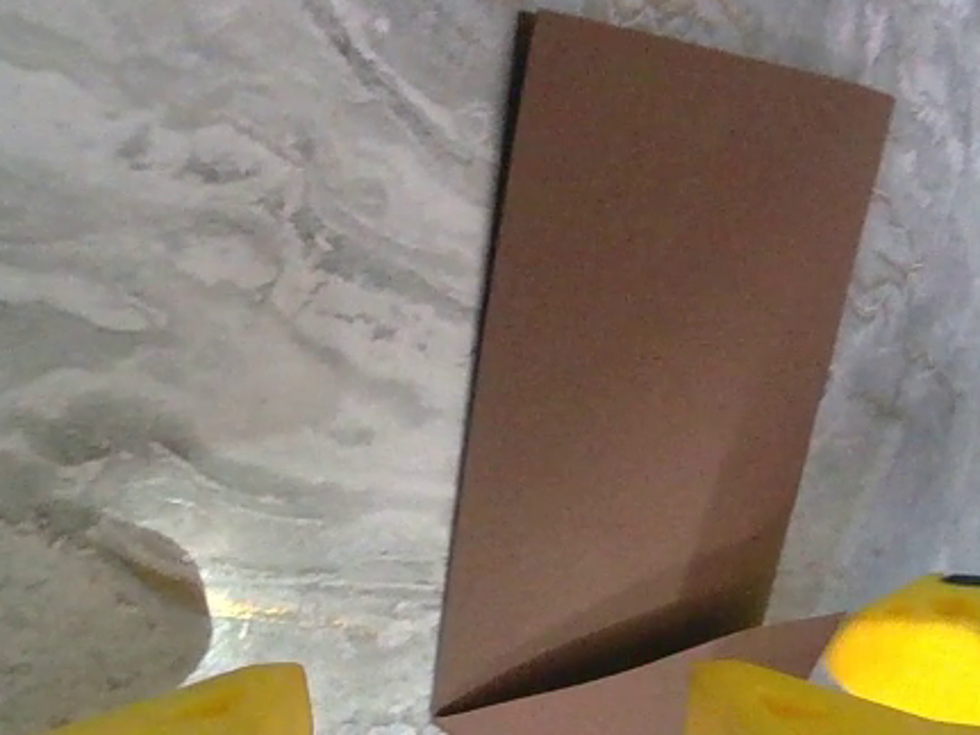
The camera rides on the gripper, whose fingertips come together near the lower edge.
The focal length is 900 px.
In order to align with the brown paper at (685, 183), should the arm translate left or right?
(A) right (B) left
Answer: (A) right
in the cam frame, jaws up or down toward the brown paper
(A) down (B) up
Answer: (B) up
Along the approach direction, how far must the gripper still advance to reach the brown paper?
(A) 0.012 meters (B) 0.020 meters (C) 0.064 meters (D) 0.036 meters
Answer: (C) 0.064 meters
